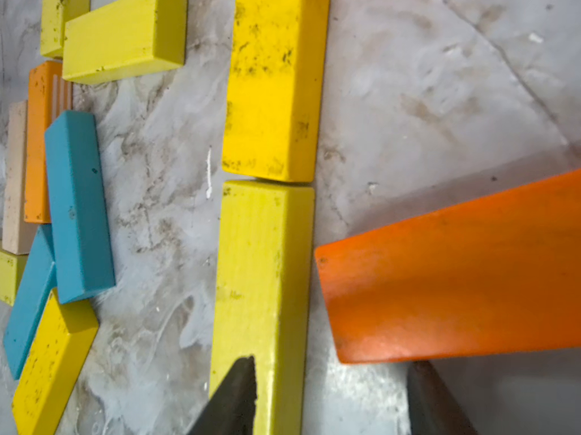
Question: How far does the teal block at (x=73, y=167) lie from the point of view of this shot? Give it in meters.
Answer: I'd estimate 0.192 meters.

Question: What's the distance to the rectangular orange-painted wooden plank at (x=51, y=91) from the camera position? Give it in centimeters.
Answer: 21.9 centimeters, roughly.

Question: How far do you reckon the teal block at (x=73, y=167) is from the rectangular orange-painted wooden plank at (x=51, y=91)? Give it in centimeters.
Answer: Roughly 5.8 centimeters.

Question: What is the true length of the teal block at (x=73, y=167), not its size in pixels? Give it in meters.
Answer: Around 0.090 meters long.

